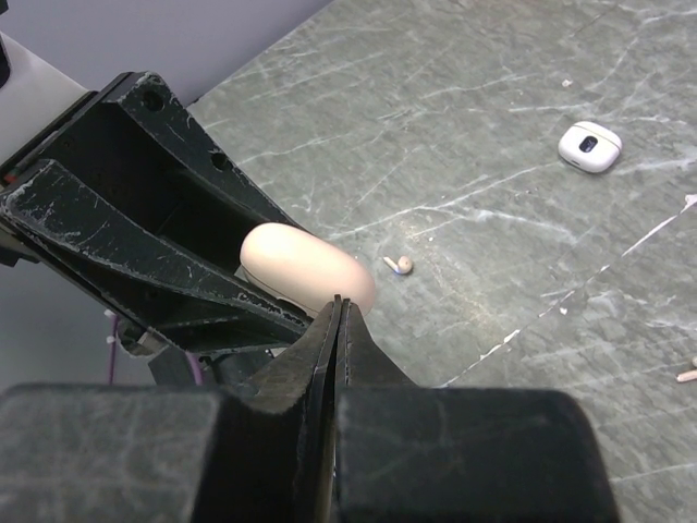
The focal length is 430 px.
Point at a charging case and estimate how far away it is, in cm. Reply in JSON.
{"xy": [591, 147], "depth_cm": 41.4}
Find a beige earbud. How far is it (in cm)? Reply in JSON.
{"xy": [403, 267], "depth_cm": 43.4}
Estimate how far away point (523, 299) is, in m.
0.403
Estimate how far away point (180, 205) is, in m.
0.188
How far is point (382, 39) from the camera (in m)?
0.558
